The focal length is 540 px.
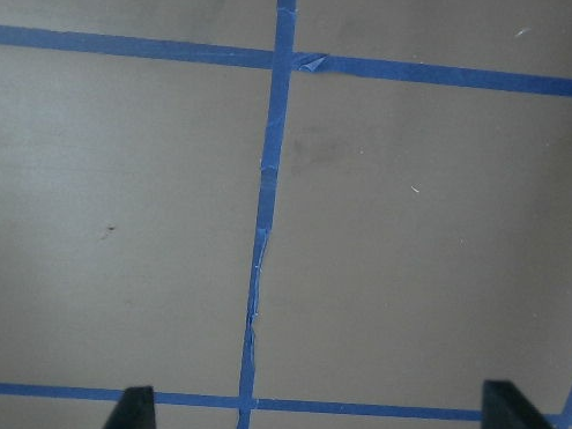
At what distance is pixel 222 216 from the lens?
12.77 inches

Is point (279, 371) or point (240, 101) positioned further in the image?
point (279, 371)

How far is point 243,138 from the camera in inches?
12.01

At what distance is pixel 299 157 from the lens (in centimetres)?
31.2

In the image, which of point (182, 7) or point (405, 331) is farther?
point (405, 331)

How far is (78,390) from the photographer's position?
371 millimetres

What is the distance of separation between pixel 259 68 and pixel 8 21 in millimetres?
133

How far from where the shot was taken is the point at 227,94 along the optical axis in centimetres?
29.5

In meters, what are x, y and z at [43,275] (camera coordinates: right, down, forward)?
(-0.152, 0.038, 0.334)

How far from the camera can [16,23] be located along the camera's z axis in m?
0.274

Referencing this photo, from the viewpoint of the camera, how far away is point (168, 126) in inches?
11.82

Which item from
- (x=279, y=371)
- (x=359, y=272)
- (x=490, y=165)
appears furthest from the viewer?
(x=279, y=371)

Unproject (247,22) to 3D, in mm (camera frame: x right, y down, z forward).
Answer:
(-20, -101, 280)

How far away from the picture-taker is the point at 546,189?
32.7cm

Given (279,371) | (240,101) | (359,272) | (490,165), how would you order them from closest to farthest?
(240,101), (490,165), (359,272), (279,371)

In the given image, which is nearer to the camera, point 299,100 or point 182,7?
point 182,7

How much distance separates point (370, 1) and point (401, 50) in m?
0.031

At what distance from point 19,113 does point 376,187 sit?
20.7cm

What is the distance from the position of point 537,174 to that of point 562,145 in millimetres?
21

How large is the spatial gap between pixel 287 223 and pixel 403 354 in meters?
0.128

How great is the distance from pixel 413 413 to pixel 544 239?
0.509 ft

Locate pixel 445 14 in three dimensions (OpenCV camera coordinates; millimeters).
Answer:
(84, -106, 284)

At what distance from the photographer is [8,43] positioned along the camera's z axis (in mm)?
278
